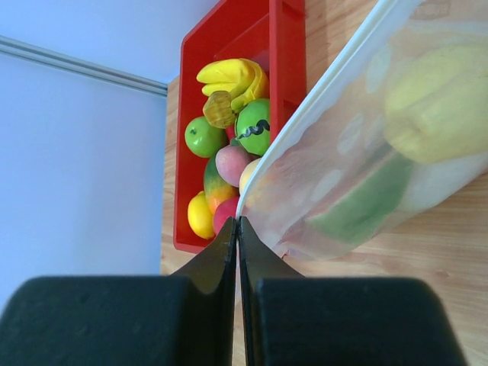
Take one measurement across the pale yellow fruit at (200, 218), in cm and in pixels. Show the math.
Real size: about 8.0 cm
Endpoints: (192, 198), (208, 238)
Size in the image = sqrt((208 - 192)^2 + (238 - 198)^2) = 43 px
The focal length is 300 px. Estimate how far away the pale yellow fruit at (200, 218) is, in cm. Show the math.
Distance from the camera = focal length * real size / size in the image = 300 * 8.0 / 43 = 55.8 cm
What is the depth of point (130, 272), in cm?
81.8
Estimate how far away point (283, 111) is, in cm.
37.8
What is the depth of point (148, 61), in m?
0.774
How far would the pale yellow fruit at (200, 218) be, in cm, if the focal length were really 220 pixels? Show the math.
Distance from the camera = focal length * real size / size in the image = 220 * 8.0 / 43 = 40.9 cm
